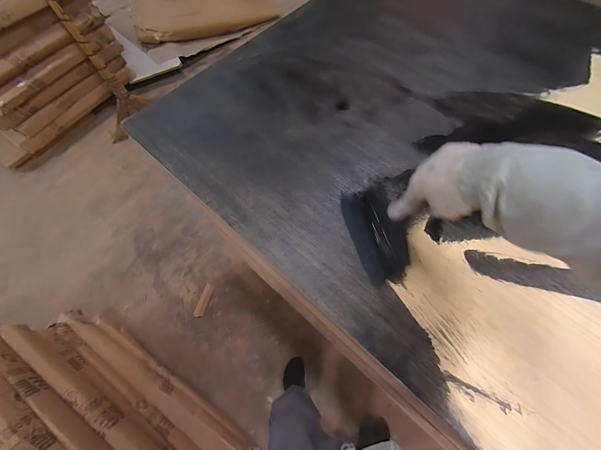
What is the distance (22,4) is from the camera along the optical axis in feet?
4.170

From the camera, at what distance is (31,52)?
4.468 feet

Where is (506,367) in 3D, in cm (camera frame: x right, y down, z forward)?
(31.9, 22.1, 41.4)

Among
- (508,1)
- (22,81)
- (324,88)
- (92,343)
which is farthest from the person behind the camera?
(22,81)

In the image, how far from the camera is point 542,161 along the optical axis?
0.268 meters

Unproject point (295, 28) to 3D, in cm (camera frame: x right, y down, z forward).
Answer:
(-1.5, -56.9, 78.0)

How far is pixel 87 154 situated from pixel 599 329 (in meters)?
2.339

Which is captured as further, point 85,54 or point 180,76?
point 180,76

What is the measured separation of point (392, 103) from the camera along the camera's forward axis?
642 millimetres

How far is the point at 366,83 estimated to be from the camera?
0.675m

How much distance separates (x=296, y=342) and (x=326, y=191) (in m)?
0.964

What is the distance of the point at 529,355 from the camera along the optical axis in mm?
420

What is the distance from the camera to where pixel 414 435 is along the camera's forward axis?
108.5cm

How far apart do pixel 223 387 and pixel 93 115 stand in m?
1.951

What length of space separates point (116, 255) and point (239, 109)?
1.289 metres

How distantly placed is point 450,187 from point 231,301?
124.9cm

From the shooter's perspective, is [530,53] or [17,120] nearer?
[530,53]

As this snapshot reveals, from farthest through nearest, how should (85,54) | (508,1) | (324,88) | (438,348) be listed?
1. (85,54)
2. (508,1)
3. (324,88)
4. (438,348)

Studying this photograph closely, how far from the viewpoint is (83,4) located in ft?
4.690

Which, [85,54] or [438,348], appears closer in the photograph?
[438,348]

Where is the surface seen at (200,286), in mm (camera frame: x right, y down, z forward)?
(-528, 324, 1412)

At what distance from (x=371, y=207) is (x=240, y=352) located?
1083mm

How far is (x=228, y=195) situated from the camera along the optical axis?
0.556m
